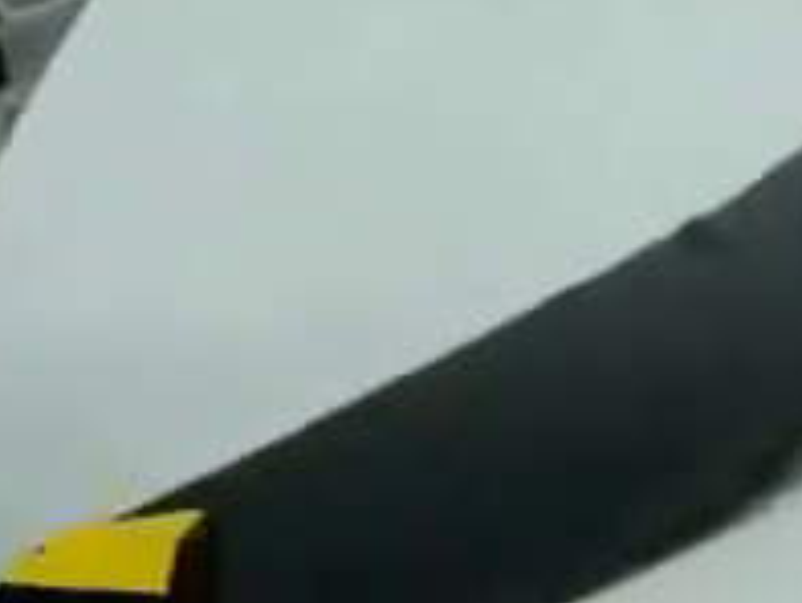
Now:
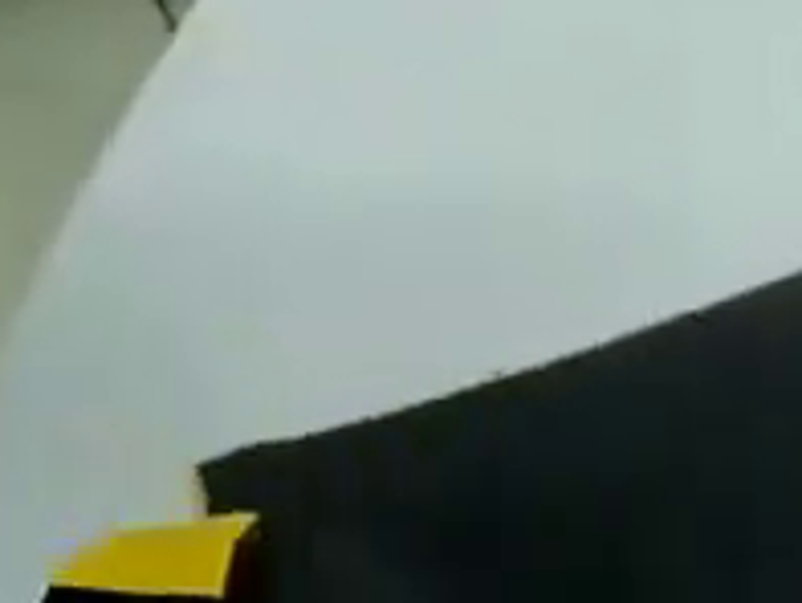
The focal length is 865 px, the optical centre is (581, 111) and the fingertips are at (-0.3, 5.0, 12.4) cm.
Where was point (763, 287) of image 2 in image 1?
[431, 361]
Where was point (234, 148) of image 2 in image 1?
[34, 309]
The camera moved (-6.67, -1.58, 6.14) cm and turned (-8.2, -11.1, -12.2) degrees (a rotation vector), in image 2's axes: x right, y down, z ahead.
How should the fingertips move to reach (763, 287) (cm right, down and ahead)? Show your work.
In image 1: (431, 361)
Lens distortion: too large to triangulate
Depth by eye: about 27.0 cm
Right of the camera: about 5.9 cm
Down from the camera: about 5.6 cm
Offset = (right, down, depth) - fingertips = (5.9, 5.6, 27.0) - (-0.3, 5.0, 12.4) = (6.2, 0.6, 14.6) cm
Between the fingers? no
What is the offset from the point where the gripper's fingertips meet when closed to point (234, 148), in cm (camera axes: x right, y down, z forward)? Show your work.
In image 1: (34, 309)
Lens distortion: too large to triangulate
Depth by eye: about 29.6 cm
Right of the camera: about -12.6 cm
Down from the camera: about 1.3 cm
Offset = (right, down, depth) - fingertips = (-12.6, 1.3, 29.6) - (-0.3, 5.0, 12.4) = (-12.3, -3.7, 17.2) cm
Between the fingers? no
